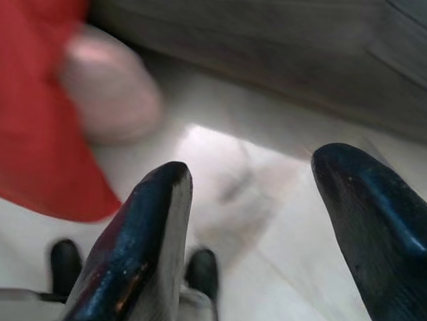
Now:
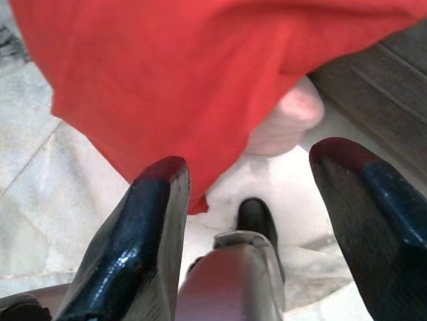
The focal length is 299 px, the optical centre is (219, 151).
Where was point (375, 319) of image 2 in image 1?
on the gripper
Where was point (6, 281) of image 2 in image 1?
out of view
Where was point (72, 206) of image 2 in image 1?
out of view
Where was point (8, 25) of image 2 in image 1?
out of view
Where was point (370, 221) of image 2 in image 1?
on the gripper
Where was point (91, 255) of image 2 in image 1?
on the gripper
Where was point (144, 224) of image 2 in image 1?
on the gripper
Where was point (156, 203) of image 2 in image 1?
on the gripper
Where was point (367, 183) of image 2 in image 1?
on the gripper
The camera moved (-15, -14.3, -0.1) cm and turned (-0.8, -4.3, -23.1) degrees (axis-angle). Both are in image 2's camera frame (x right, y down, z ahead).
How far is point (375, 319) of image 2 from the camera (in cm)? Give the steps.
In image 1: it moves with the camera, so can't triangulate
Depth by eye ≈ 6.8 cm
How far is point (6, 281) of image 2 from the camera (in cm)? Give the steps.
In image 1: out of view, so can't triangulate
Depth by eye ≈ 70.8 cm
